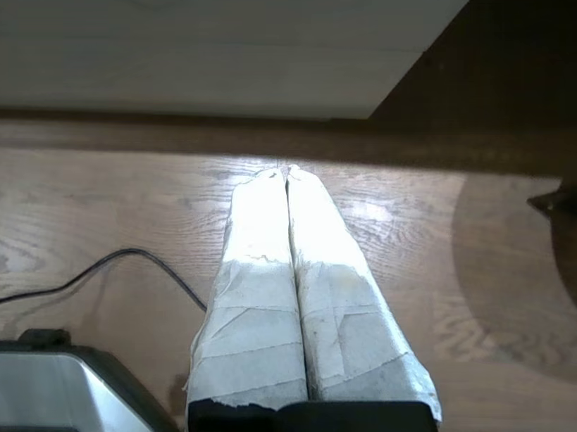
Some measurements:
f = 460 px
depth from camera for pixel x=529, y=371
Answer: 861 millimetres
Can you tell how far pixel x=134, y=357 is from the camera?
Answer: 790 millimetres
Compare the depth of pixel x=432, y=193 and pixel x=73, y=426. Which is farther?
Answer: pixel x=432, y=193
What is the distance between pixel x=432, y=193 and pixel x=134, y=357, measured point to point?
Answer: 630 millimetres
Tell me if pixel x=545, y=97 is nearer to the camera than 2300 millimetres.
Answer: yes
